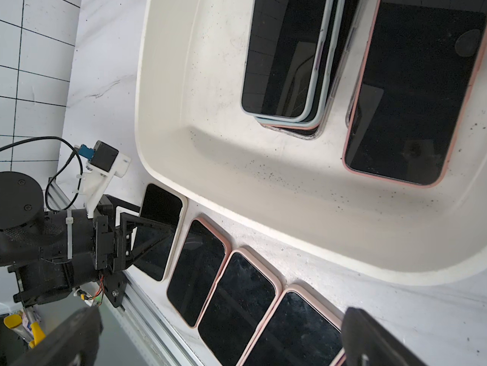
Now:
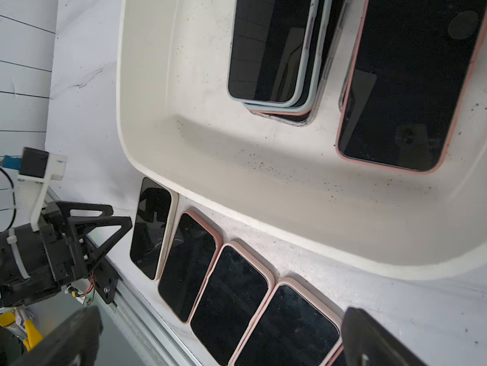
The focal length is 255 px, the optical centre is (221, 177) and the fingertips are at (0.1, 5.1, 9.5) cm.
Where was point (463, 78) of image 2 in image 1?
[462, 99]
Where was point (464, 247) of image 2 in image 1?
[462, 256]
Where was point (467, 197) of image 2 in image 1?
[467, 210]
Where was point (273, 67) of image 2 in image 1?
[280, 81]
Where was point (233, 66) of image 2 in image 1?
[246, 82]
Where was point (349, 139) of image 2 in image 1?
[355, 153]
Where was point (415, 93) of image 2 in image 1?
[418, 111]
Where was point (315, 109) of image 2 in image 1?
[323, 124]
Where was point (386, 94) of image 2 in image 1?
[391, 112]
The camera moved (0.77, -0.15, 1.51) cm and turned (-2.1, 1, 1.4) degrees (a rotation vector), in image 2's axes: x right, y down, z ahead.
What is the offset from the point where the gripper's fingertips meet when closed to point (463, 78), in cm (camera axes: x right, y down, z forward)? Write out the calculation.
Same point in image 1: (462, 99)
Lens distortion: small
Without the rotation = (462, 99) rotated by (2.1, -1, -1.4) degrees = (455, 84)
Disparity in x = 455 - 463 = -8 px, too small to triangulate
Depth ≈ 17.7 cm
Right of the camera ≈ 16.9 cm
Down from the camera ≈ -6.4 cm
From the fingertips = (right, down, depth) - fingertips = (16.9, -6.4, 17.7) - (0.1, 5.1, 9.5) = (16.8, -11.5, 8.2) cm
Between the fingers? no
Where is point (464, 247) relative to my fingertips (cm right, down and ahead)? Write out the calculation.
Same point in image 1: (462, 256)
Lens distortion: small
Without the rotation = (462, 256) rotated by (2.1, -1, -1.4) degrees = (453, 239)
Disparity in x = 453 - 464 = -11 px
Pixels from centre = 453 - 221 = 232 px
Depth = (focal length × move right - pixels from centre × move ahead) / disparity = (255 × 0.77 - 232 × 1.51) / (-11) = (196.35 - 350.32) / (-11) = -153.97 / (-11) = 14.0 cm
Right of the camera ≈ 13.4 cm
Down from the camera ≈ 3.6 cm
From the fingertips = (right, down, depth) - fingertips = (13.4, 3.6, 14.0) - (0.1, 5.1, 9.5) = (13.3, -1.5, 4.5) cm
Between the fingers? no
